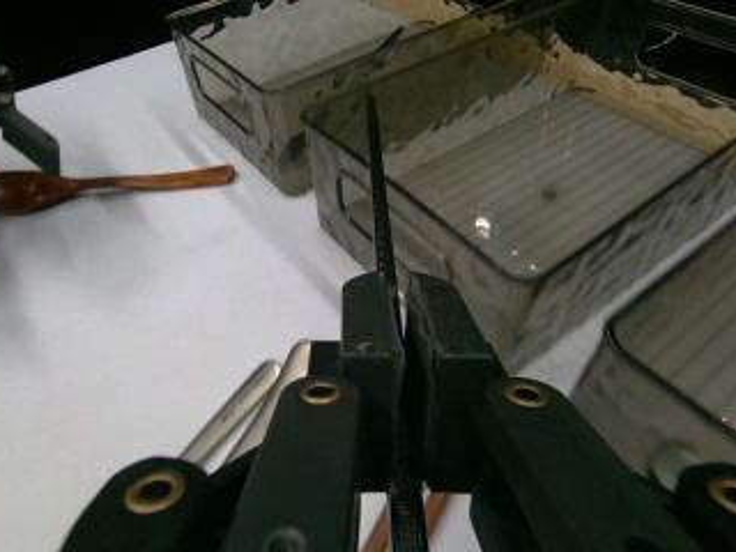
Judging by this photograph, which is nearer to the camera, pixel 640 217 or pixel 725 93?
pixel 640 217

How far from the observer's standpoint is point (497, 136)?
1.199 feet

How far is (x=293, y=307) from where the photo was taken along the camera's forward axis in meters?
0.270

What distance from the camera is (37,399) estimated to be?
0.788ft

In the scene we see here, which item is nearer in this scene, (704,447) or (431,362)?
(431,362)

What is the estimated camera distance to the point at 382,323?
8.5cm

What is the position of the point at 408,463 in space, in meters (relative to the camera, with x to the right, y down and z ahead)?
(0.007, 0.032, 0.085)

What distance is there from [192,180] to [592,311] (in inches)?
10.36

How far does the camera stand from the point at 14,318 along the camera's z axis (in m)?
0.275

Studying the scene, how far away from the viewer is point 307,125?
0.252 metres

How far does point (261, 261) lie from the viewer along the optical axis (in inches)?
11.60

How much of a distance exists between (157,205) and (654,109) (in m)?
0.356

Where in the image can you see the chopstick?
(378, 182)

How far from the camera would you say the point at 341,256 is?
29.4cm

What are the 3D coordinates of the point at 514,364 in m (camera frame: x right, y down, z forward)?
(0.065, 0.040, 0.228)

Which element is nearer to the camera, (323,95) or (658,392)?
(658,392)

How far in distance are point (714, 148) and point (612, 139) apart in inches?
2.43

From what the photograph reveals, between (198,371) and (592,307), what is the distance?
0.640 ft
